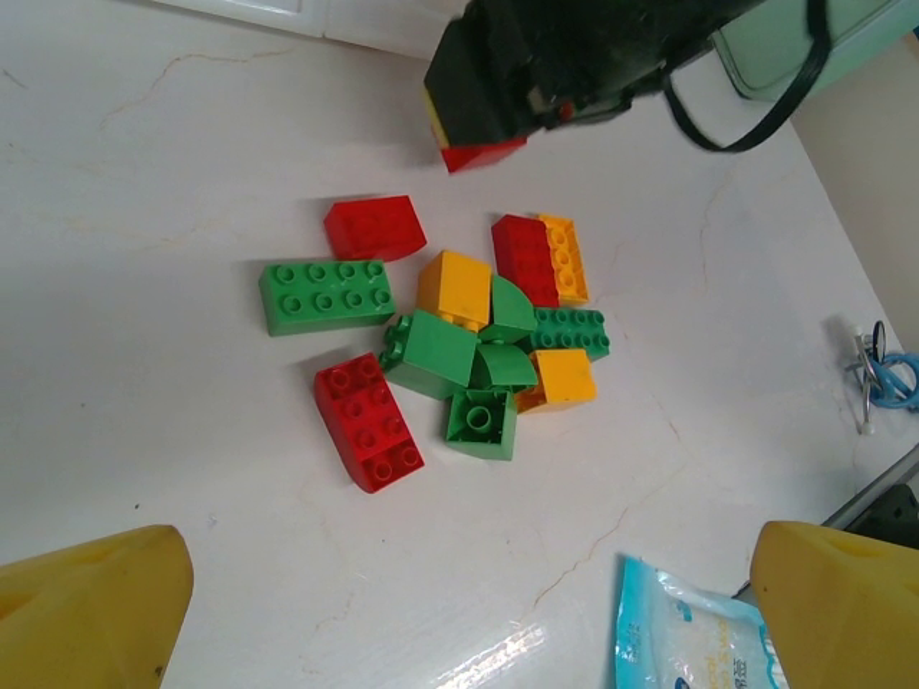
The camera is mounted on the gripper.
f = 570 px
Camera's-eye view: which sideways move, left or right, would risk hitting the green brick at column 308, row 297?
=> Left.
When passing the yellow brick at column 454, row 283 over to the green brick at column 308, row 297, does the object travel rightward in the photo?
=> No.
